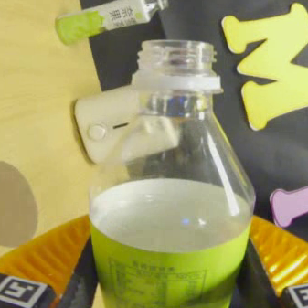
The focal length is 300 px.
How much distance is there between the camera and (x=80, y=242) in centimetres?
12.0

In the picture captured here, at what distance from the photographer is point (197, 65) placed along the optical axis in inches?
3.89

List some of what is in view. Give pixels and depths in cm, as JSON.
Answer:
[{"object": "round brown coaster", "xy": [5, 203], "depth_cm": 29.2}, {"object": "cream-coloured block", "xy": [111, 123], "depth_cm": 47.2}, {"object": "little green-and-white tube", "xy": [109, 18], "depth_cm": 45.6}, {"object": "bottle", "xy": [170, 201], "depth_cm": 9.8}]

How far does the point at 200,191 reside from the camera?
0.098 metres

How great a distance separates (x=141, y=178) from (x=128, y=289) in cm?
5.3

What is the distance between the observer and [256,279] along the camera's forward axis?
3.72 inches

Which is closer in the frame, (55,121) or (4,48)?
(4,48)

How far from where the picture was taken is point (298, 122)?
2.562ft

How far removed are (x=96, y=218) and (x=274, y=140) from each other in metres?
0.786

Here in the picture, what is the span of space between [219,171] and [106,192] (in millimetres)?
41

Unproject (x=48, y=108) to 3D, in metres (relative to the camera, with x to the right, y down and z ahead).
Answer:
(-0.168, -0.077, 0.443)

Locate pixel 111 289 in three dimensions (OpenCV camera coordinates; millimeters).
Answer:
(-19, 68, 112)

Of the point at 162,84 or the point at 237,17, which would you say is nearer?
the point at 162,84

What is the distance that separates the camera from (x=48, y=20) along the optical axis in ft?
1.575

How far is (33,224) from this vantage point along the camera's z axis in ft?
1.090

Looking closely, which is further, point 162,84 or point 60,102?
point 60,102

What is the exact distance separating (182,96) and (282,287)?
3.35 inches

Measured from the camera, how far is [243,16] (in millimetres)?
677
